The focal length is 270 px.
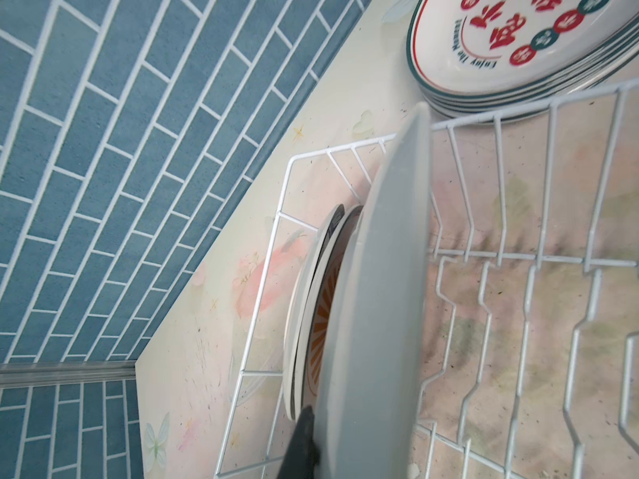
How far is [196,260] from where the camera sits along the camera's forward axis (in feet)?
2.023

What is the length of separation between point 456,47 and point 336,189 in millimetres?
193

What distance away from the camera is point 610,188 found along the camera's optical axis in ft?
0.669

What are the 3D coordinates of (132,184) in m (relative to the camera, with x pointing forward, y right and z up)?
(0.467, -0.313, 0.084)

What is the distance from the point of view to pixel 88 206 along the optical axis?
454mm

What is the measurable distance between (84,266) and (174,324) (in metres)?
0.191

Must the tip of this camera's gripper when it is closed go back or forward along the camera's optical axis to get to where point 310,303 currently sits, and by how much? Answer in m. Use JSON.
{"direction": "forward", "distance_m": 0.067}

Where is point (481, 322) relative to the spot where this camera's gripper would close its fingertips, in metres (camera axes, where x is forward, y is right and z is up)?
(0.140, 0.142, -0.011)

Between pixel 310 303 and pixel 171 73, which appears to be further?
pixel 171 73

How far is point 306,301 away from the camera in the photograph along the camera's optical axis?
0.526 ft

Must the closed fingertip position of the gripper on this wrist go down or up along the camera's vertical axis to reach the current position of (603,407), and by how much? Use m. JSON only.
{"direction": "down", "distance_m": 0.048}

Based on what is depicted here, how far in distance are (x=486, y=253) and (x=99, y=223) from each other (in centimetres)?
58.1

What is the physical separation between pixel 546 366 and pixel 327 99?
42.9cm

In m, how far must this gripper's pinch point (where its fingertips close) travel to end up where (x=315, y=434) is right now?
0.030

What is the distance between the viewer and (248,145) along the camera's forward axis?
52.6cm

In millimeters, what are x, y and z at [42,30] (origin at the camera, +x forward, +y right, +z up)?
(335, -314, 222)

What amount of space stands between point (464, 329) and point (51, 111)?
21.72 inches

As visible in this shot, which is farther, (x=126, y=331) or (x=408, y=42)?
(x=126, y=331)

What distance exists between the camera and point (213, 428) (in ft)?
1.358

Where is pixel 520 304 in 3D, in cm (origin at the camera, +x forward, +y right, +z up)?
(21.6, 16.8, -5.1)

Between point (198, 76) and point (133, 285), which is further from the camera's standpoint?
point (133, 285)

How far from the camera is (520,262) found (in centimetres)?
22.5

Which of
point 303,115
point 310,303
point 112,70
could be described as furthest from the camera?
point 303,115

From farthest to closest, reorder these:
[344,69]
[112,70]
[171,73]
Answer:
[344,69]
[171,73]
[112,70]

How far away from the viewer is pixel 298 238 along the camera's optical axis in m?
0.409

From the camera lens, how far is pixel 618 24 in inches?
7.60

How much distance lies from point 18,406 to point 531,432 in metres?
0.839
